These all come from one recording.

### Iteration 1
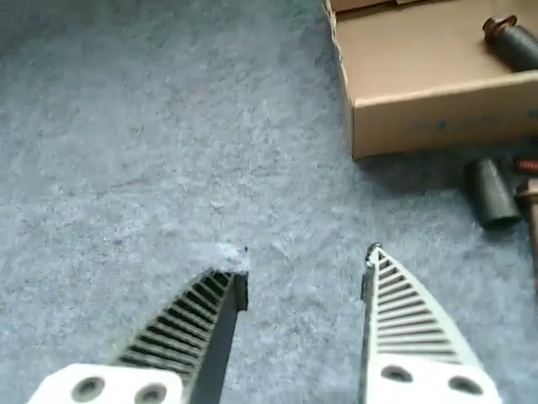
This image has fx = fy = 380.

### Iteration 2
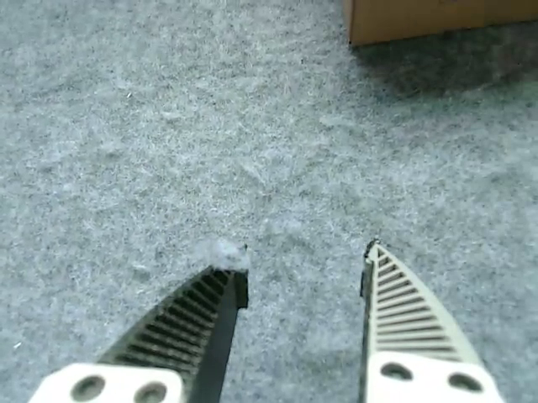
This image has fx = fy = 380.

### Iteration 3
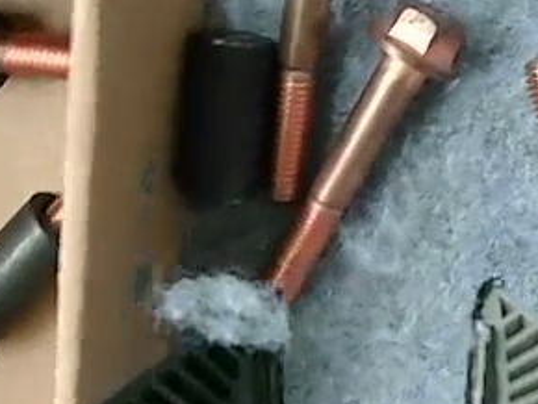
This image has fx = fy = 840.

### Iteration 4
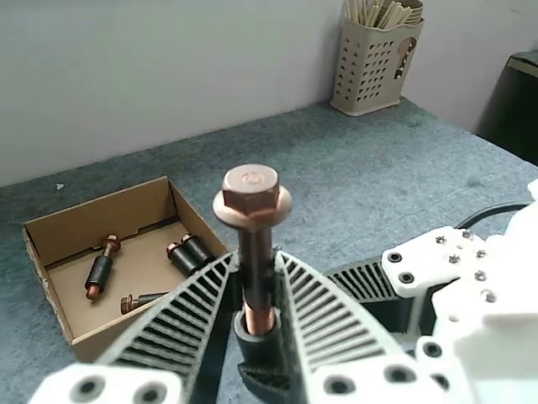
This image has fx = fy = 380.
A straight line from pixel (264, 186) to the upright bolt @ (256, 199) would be 0.4 centimeters long.
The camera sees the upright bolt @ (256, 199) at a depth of 10.0 centimeters.
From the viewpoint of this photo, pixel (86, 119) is 49.4 centimeters away.
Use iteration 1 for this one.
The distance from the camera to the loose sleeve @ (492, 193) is 18.8 centimeters.
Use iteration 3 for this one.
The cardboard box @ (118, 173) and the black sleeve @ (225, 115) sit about 2.9 centimeters from each other.
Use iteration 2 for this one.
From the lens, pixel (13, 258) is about 17.5 centimeters away.
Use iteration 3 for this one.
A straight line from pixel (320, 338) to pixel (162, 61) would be 7.5 centimeters long.
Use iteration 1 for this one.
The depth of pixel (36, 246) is 24.7 centimeters.
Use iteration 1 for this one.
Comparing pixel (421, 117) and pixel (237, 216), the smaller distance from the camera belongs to pixel (421, 117).
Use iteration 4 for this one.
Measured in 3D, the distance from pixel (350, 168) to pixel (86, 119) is 37.4 centimeters.
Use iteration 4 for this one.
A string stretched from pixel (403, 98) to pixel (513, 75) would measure 51.0 centimeters.
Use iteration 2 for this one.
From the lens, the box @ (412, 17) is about 15.1 centimeters away.
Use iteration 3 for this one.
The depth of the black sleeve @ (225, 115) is 17.2 centimeters.
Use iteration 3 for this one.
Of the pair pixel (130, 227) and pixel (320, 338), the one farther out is pixel (320, 338).
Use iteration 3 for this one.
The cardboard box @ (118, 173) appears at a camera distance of 15.4 centimeters.
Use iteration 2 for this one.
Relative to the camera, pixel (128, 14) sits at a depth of 19.8 centimeters.
